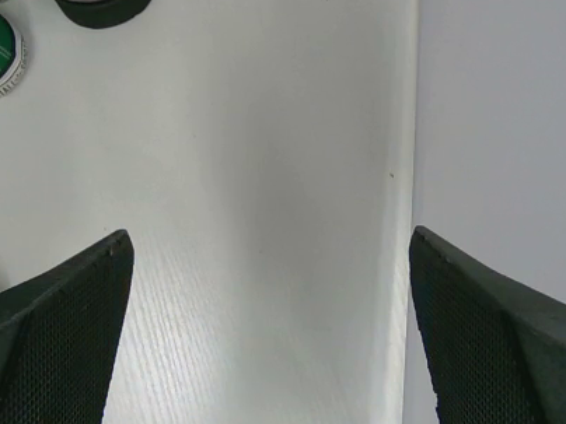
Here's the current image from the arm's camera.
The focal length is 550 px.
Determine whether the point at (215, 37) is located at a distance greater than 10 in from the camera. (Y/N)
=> Y
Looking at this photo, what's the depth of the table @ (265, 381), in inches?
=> approximately 14.8 in
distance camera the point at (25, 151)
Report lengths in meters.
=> approximately 0.373 m
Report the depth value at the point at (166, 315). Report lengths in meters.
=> approximately 0.374 m
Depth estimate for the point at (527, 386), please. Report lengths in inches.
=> approximately 3.2 in
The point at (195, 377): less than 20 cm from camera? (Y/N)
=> N
